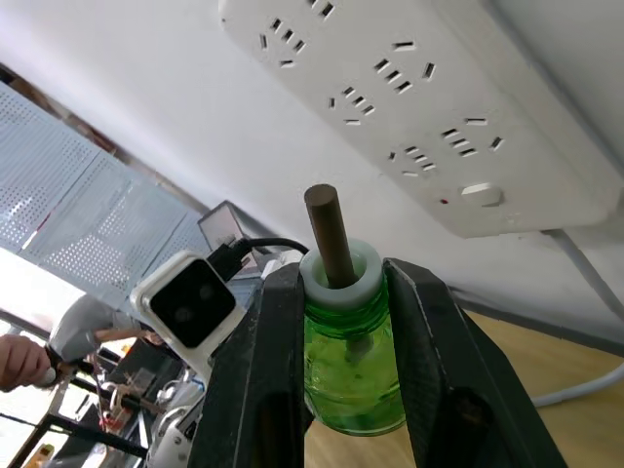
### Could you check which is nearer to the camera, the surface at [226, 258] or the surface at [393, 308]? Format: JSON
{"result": "surface at [393, 308]"}

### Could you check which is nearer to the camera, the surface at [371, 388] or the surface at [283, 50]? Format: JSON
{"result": "surface at [371, 388]"}

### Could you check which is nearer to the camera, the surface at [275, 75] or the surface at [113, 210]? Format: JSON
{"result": "surface at [275, 75]"}

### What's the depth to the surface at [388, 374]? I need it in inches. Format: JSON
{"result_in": 3.9}

